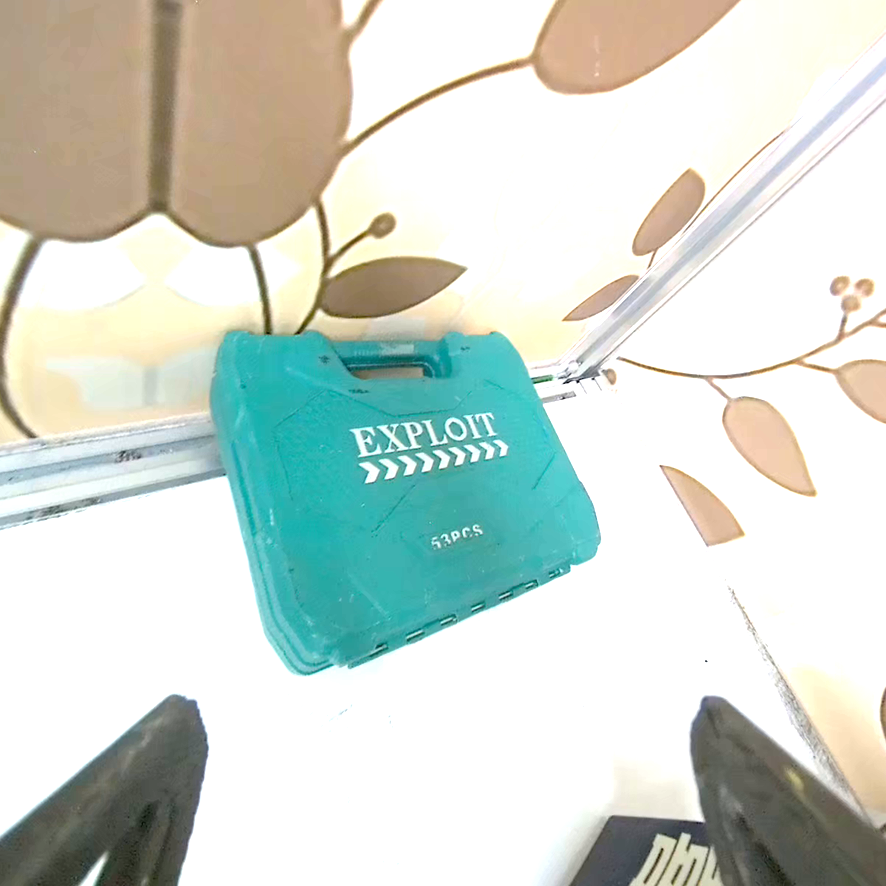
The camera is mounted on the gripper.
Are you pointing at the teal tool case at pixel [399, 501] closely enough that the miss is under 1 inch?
No.
